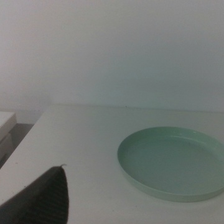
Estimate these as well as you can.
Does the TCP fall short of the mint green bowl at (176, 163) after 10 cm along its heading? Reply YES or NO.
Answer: YES.
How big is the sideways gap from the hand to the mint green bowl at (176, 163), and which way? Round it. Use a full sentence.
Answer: The left/right displacement of the mint green bowl at (176, 163) relative to the tool tip is 0.05 m right.
